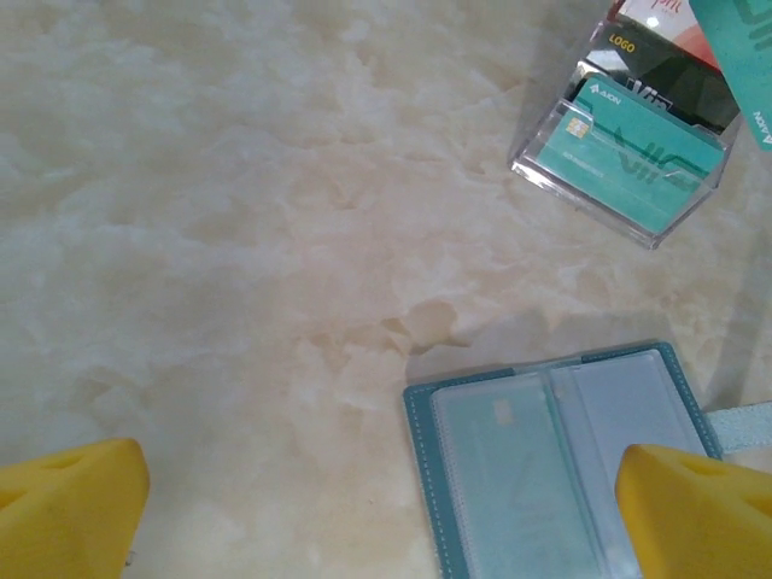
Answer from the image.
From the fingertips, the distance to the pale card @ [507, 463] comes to 5 in.
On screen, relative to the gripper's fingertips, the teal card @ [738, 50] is higher.
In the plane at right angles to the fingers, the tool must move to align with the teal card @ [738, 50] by 6 in right and 3 in up.
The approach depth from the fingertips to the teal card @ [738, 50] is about 6 in.
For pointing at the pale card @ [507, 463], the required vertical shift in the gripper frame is down.
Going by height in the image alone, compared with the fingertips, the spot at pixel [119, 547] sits lower.
